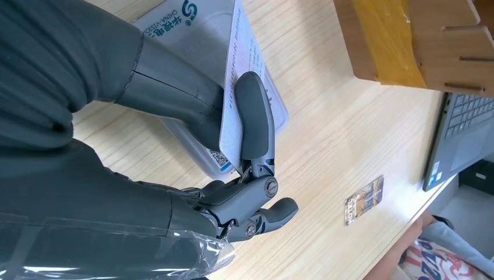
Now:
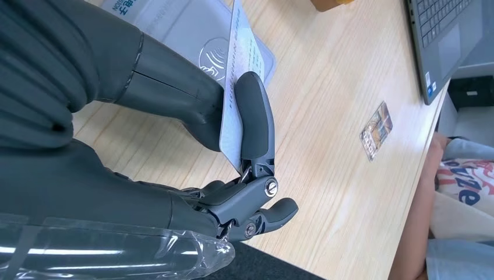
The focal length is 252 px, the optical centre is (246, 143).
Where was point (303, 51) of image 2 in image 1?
[322, 109]
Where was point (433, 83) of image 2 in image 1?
[438, 173]
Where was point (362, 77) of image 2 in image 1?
[371, 148]
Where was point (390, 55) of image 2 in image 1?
[408, 135]
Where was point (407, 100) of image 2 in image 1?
[407, 179]
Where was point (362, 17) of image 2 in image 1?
[396, 92]
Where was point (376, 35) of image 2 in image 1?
[403, 113]
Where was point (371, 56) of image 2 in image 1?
[389, 131]
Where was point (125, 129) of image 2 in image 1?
[118, 137]
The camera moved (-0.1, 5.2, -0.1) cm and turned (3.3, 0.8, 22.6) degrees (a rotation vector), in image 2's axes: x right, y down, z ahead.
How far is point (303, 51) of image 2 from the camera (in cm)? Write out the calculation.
Match in image 1: (322, 109)
Lens distortion: small
With the camera's turn undone = (322, 109) rotated by (-3.3, -0.8, -22.6) degrees = (302, 98)
Disparity in y = 98 − 51 = 47 px
Pixels from centre = 98 − 143 = -45 px
Depth = (focal length × move down − pixels from centre × move ahead) / disparity = (252 × 5.2 − (-45) × (-0.1)) / 47 = (1310.4 − 4.5) / 47 = 1305.9 / 47 = 27.8 cm
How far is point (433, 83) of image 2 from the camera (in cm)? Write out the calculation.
Match in image 1: (438, 173)
Lens distortion: small
With the camera's turn undone = (438, 173) rotated by (-3.3, -0.8, -22.6) degrees = (432, 112)
Disparity in y = 112 − 83 = 29 px
Pixels from centre = 112 − 143 = -31 px
Depth = (focal length × move down − pixels from centre × move ahead) / disparity = (252 × 5.2 − (-31) × (-0.1)) / 29 = (1310.4 − 3.1) / 29 = 1307.3 / 29 = 45.1 cm
